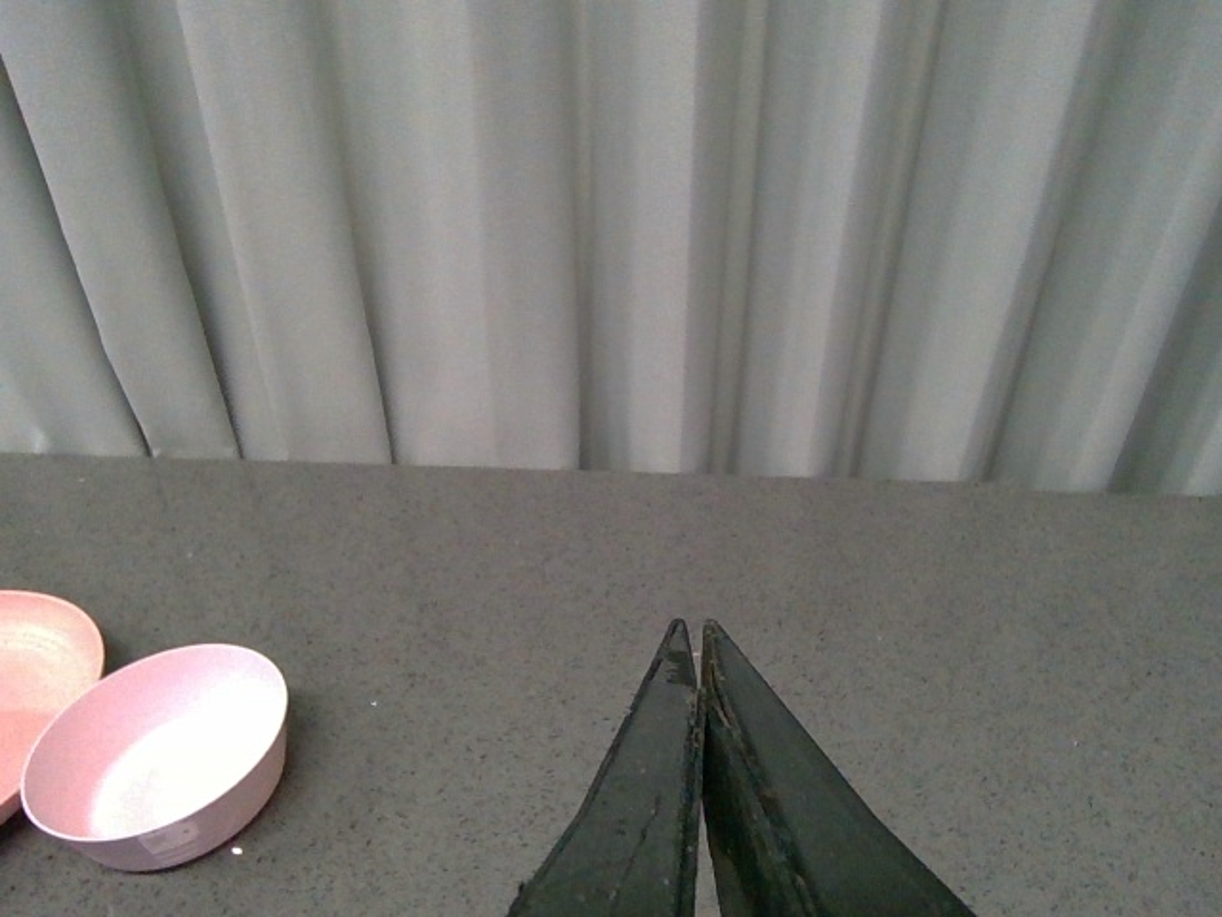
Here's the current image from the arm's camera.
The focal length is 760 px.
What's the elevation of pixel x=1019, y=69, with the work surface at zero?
Measured up from the work surface, pixel x=1019, y=69 is at 33.7 cm.

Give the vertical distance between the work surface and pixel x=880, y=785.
Pixel x=880, y=785 is 0.0 cm above the work surface.

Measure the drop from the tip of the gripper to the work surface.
The tool tip's height over the work surface is 29.0 cm.

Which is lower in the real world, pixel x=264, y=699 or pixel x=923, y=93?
The one that's lower is pixel x=264, y=699.

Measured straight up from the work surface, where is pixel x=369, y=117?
Measured up from the work surface, pixel x=369, y=117 is at 30.1 cm.

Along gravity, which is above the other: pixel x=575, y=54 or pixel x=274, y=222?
Of pixel x=575, y=54 and pixel x=274, y=222, pixel x=575, y=54 is higher.

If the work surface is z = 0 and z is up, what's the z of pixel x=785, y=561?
Relative to the work surface, the height of pixel x=785, y=561 is 0.0 cm.

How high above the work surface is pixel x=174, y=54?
Pixel x=174, y=54 is 34.3 cm above the work surface.

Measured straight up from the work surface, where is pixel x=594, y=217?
Pixel x=594, y=217 is 22.4 cm above the work surface.

